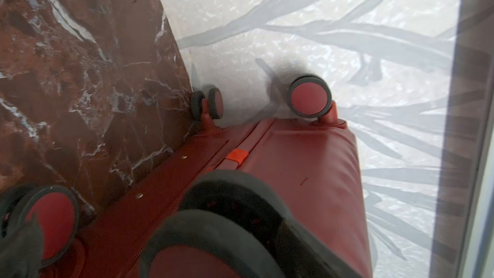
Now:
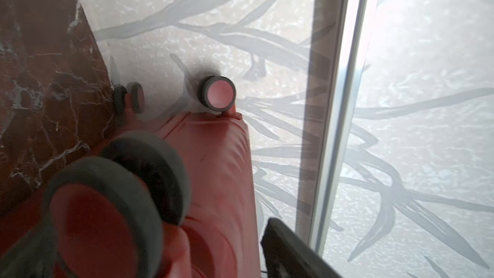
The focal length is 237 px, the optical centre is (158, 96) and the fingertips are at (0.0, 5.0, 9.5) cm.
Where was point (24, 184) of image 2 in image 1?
[119, 180]
